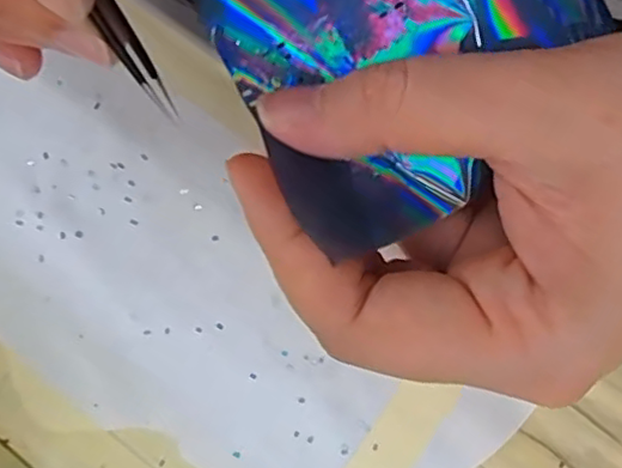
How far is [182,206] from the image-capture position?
0.658 ft

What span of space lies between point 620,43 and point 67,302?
16.0cm

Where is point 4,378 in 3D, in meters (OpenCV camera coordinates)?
(-0.085, 0.040, 0.202)

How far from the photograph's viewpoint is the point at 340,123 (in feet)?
0.45

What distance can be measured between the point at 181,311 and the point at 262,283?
25 mm

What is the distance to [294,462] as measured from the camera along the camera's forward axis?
193 mm

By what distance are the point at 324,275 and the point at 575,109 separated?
0.190 ft

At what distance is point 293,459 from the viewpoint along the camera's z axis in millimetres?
193

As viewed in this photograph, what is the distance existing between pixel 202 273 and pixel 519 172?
0.10 metres

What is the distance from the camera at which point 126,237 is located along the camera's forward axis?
0.662 ft

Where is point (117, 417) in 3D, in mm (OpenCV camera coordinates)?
(-53, 51, 198)

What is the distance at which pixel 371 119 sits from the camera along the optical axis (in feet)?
0.44

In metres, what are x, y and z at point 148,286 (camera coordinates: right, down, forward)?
(-0.046, 0.015, 0.200)

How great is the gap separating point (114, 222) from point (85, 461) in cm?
6.7

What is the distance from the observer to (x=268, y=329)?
0.20 meters

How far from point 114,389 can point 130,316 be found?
0.067ft

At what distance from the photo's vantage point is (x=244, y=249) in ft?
0.65

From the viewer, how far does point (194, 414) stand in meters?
0.20
